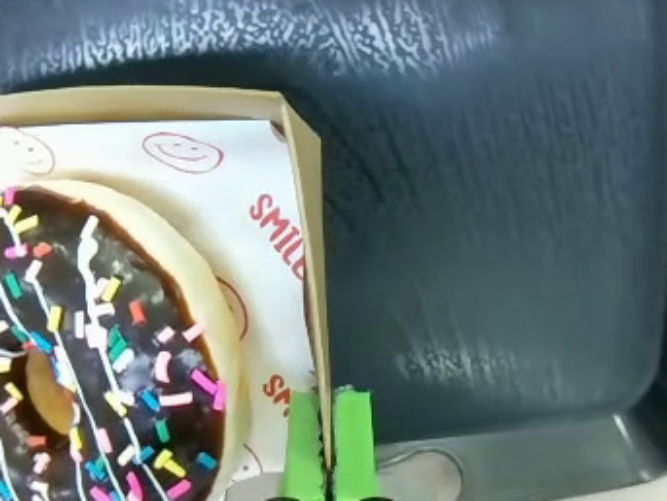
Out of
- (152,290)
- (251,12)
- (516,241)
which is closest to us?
(152,290)

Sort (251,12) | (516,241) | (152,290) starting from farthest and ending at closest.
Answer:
(516,241) > (251,12) > (152,290)

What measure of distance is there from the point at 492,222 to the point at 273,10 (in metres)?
0.099

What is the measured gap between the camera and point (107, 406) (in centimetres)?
13.9

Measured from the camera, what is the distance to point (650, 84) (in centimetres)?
21.7

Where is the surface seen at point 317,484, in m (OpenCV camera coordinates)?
(-0.003, 0.039, 0.113)

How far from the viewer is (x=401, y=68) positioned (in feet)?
0.702

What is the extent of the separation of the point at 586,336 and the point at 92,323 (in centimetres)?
18.1

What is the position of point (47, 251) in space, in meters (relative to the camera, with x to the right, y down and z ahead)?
(-0.057, 0.000, 0.133)

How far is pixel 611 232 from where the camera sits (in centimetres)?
23.4

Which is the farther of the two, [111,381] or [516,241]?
[516,241]

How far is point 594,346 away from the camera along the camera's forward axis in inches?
9.78

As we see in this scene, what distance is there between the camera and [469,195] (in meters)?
0.228

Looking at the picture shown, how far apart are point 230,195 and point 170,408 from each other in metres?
0.045

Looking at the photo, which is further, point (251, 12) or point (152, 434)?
point (251, 12)

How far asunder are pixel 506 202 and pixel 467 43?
2.13 inches

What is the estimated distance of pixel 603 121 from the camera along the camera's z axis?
0.725 feet

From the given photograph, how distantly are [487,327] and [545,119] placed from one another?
0.075 m

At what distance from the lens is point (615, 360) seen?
0.251m

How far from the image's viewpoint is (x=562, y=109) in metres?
0.219

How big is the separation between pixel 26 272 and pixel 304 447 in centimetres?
6.6

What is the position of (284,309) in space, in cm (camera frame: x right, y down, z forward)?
(-1.0, 1.2, 14.6)

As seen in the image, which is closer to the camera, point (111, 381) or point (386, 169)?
point (111, 381)
